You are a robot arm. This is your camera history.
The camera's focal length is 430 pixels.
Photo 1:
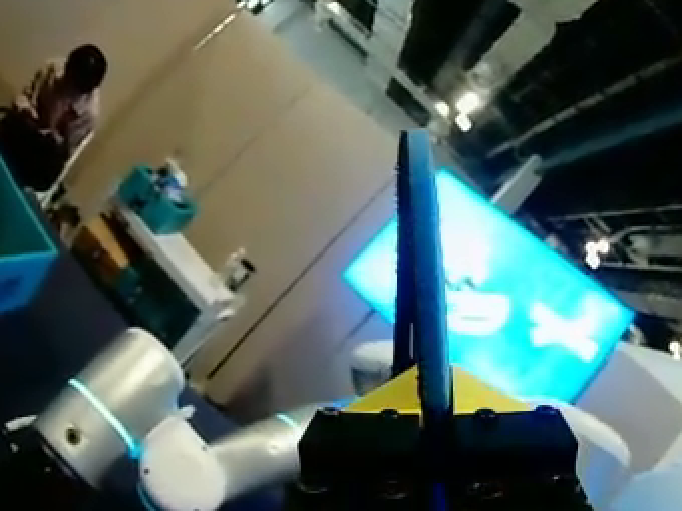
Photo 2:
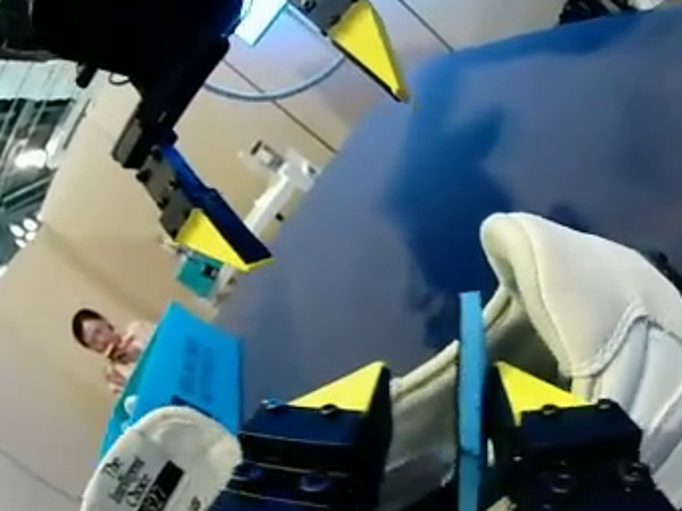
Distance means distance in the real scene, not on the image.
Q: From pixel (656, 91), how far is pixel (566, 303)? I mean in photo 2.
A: roughly 0.25 m
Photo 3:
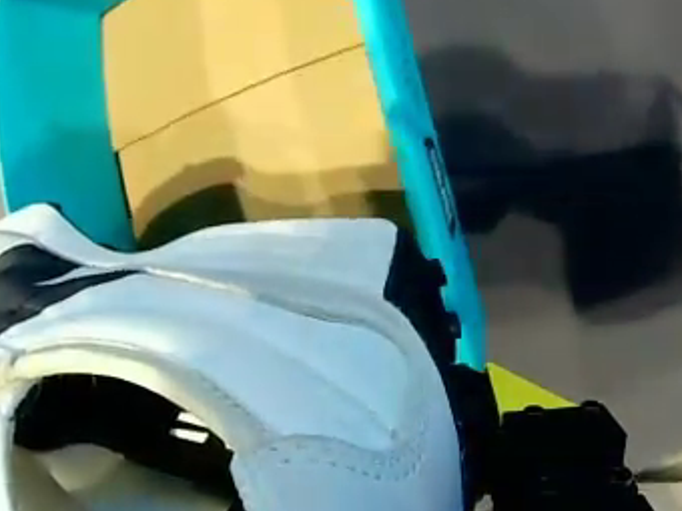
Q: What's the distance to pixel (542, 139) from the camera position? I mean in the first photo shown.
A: It's about 5.37 m away.
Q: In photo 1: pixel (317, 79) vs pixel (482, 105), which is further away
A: I think pixel (482, 105).
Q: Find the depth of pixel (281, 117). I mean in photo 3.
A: Pixel (281, 117) sits about 0.31 m away.
